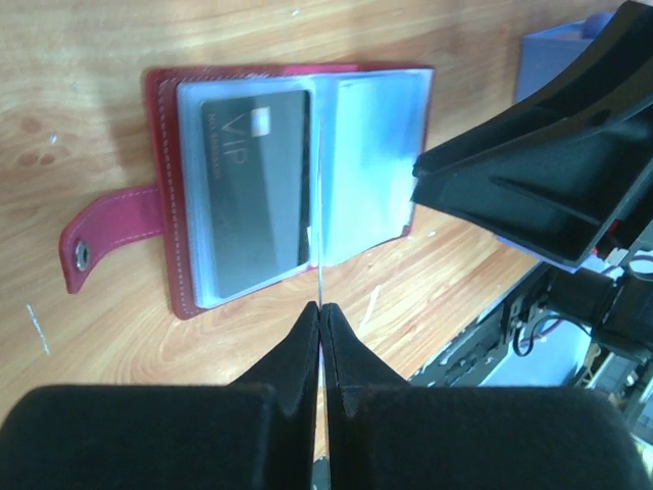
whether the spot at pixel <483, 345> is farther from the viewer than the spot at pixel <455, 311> Yep.
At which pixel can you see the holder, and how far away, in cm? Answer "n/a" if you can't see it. <162, 185>, 16.5 cm
